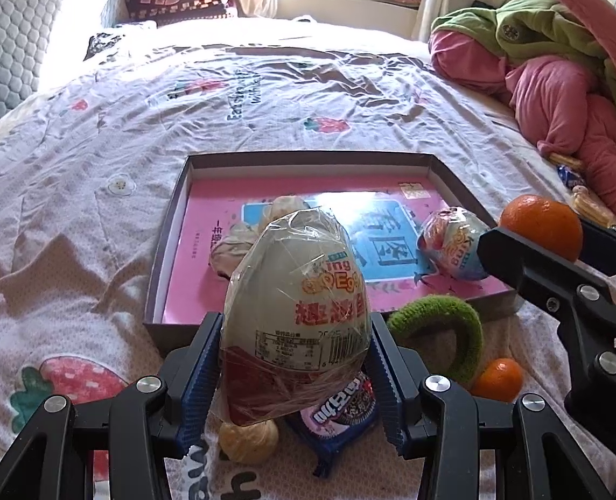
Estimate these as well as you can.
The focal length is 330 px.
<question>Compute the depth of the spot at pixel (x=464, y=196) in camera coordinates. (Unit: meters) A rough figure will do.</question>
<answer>0.33</answer>
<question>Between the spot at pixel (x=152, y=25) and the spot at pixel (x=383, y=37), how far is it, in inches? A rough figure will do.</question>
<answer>41</answer>
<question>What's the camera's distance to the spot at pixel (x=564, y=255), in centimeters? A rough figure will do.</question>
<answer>10</answer>
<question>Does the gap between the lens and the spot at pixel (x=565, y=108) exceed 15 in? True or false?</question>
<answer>true</answer>
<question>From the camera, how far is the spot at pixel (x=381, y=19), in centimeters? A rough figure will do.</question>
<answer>235</answer>
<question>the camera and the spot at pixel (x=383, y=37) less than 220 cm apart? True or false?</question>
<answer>true</answer>
